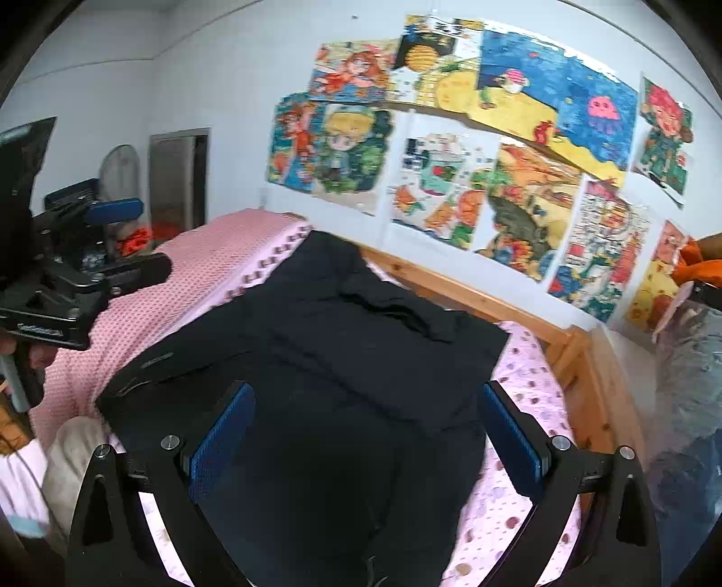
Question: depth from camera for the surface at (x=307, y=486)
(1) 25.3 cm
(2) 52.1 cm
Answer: 1

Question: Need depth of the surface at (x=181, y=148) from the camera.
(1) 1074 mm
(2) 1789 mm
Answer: 1

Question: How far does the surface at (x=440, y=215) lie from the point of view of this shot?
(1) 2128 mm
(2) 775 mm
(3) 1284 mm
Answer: 2

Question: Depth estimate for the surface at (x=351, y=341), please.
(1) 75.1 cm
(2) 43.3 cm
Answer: 2

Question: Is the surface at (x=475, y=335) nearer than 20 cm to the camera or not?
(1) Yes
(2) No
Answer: 2

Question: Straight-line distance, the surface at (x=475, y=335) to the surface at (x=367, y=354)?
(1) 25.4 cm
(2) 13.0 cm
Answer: 1

